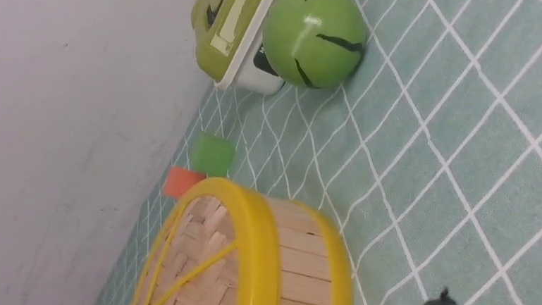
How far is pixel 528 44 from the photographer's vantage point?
0.335 meters

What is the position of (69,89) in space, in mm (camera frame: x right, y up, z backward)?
(-276, 86, -888)

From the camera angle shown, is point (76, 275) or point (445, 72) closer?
point (445, 72)

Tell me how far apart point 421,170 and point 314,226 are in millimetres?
92

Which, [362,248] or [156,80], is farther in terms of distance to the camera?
[156,80]

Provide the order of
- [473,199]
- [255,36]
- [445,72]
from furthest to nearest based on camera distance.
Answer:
1. [255,36]
2. [445,72]
3. [473,199]

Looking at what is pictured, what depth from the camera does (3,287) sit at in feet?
3.520

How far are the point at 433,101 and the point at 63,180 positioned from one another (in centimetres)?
72.1

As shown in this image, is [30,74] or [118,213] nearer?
[30,74]

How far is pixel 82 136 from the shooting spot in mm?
936

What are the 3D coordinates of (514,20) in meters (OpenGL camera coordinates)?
(0.132, 0.071, -0.351)

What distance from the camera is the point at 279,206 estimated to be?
44.8 centimetres

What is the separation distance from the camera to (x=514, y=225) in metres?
0.305

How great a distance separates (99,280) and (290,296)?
80.4 cm

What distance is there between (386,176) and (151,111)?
0.570 meters

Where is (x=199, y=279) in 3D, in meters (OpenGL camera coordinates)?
(-0.050, -0.088, -0.441)

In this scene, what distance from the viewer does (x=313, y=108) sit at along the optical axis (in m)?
0.545

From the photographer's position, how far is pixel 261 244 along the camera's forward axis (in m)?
0.400

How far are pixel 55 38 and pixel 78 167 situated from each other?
21.3 centimetres

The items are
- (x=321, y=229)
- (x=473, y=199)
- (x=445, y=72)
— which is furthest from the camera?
(x=321, y=229)

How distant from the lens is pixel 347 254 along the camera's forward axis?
43.0cm

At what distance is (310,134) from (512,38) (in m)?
0.216

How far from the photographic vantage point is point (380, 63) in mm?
469
